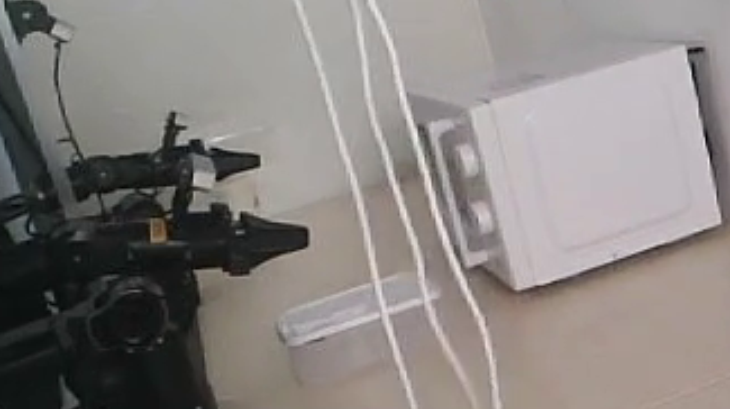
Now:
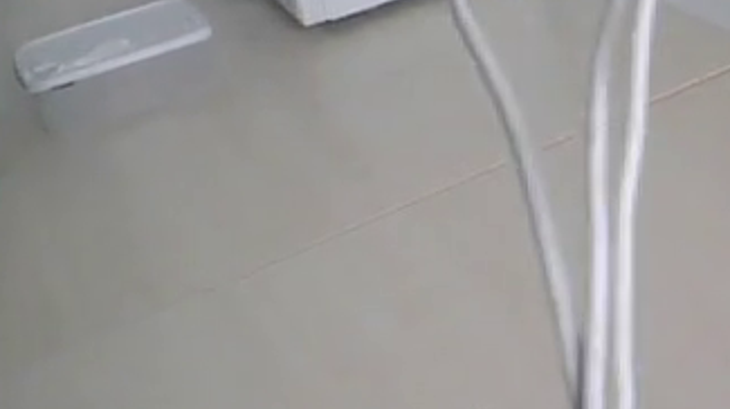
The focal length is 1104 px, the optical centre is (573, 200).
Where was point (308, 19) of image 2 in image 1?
[519, 285]
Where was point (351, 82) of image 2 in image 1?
[554, 334]
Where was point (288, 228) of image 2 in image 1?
out of view
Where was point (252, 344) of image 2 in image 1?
out of view
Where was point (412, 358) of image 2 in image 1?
out of view
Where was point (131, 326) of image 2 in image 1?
out of view
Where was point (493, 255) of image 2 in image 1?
out of view
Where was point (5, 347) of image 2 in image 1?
out of view
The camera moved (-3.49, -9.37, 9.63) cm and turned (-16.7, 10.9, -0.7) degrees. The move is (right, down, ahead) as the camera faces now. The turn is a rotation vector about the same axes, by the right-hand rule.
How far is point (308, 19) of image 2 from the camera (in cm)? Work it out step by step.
Same point in image 1: (519, 285)
Lens distortion: small
With the camera's turn undone = (519, 285) rotated by (16.7, -10.9, 0.7) degrees = (300, -46)
Parallax in y = -46 - 19 = -65 px
Pixels from centre = -46 - 200 = -246 px
Depth = (focal length × move down - pixels from centre × move ahead) / parallax = (1104 × (-9.37) - (-246) × 9.63) / (-65) = (-10344.48 - (-2368.98)) / (-65) = -7975.5 / (-65) = 122.7 cm
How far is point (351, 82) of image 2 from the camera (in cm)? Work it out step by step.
Same point in image 1: (554, 334)
Lens distortion: small
With the camera's turn undone = (554, 334) rotated by (16.7, -10.9, 0.7) degrees = (338, 7)
Parallax in y = 7 - 82 = -75 px
Pixels from centre = 7 - 200 = -193 px
Depth = (focal length × move down - pixels from centre × move ahead) / parallax = (1104 × (-9.37) - (-193) × 9.63) / (-75) = (-10344.48 - (-1858.59)) / (-75) = -8485.89 / (-75) = 113.1 cm
